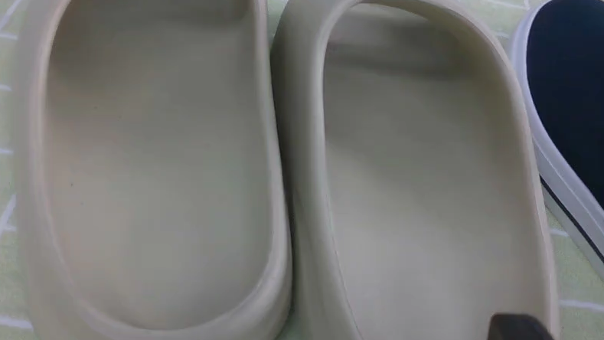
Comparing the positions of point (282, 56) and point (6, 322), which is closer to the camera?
point (6, 322)

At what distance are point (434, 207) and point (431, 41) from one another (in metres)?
0.073

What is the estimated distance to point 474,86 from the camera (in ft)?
0.949

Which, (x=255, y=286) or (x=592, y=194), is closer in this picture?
(x=255, y=286)

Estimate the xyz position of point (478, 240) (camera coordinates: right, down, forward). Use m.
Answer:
(0.070, 0.028, 0.270)

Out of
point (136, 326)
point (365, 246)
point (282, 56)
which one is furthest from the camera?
point (282, 56)

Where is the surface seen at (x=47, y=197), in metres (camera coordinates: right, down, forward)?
(-0.084, 0.009, 0.234)

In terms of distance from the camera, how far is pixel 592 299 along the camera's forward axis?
28.6 cm

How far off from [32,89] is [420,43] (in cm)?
16.0

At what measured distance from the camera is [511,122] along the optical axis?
0.275 meters

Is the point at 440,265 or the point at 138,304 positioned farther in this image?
the point at 440,265

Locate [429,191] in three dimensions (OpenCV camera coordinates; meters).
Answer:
(0.054, 0.009, 0.292)

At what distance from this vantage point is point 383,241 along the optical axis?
0.872 feet

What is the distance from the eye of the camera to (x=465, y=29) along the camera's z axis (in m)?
0.276

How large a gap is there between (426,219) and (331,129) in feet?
0.195

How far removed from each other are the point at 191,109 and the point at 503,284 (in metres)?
0.148

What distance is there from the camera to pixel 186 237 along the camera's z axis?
249 mm

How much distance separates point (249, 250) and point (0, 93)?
0.154 meters

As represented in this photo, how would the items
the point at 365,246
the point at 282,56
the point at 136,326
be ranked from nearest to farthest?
the point at 136,326 → the point at 365,246 → the point at 282,56

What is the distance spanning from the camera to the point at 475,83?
28.8cm

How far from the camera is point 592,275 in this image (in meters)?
0.297

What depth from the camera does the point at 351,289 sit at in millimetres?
242
